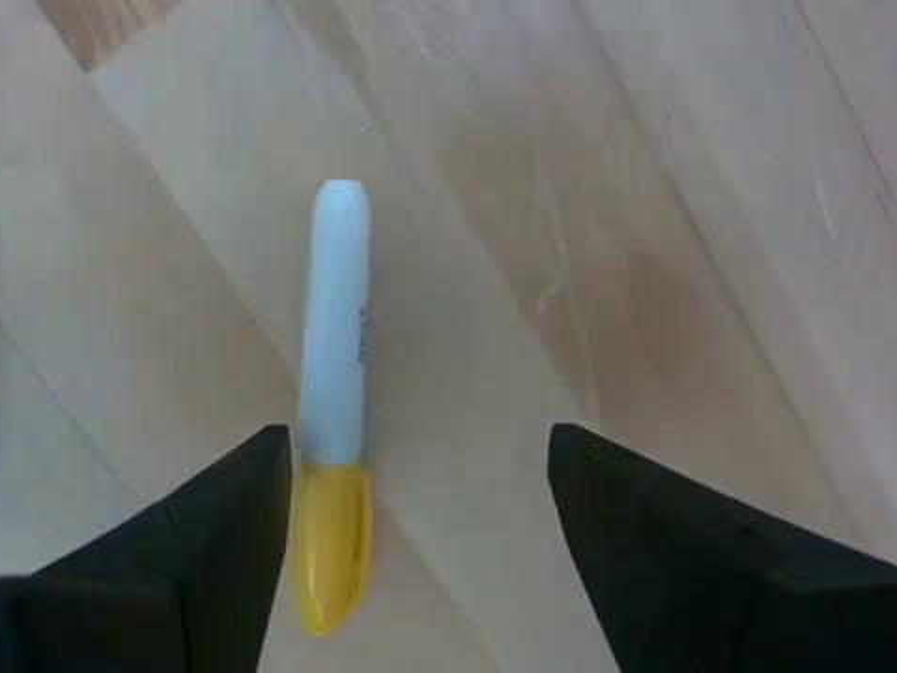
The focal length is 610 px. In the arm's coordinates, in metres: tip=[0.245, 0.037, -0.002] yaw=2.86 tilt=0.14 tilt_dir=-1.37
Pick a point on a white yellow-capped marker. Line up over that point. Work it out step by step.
White yellow-capped marker: at (333, 400)
Spot straight below the gripper: (420, 424)
Gap right in the picture ≈ -0.015 m
Gap up in the picture ≈ 0.006 m
Picture right, in the arm's axes = (cos(yaw), sin(yaw)) = (cos(2.86), sin(2.86)) = (-0.961, 0.278)
Picture up, in the arm's axes = (-sin(yaw), cos(yaw)) = (-0.278, -0.961)
Move = gap right × picture right + gap up × picture up = -0.015 × (-0.961, 0.278) + 0.006 × (-0.278, -0.961) = (0.013, -0.010) m
New position = tip + move = (0.245, 0.037) + (0.013, -0.010) = (0.258, 0.027) m
Length of the move = √(0.013² + (-0.010)²) = 0.016 m
Already lined up (within 0.02 m)? 0.016 < 0.02, so yes
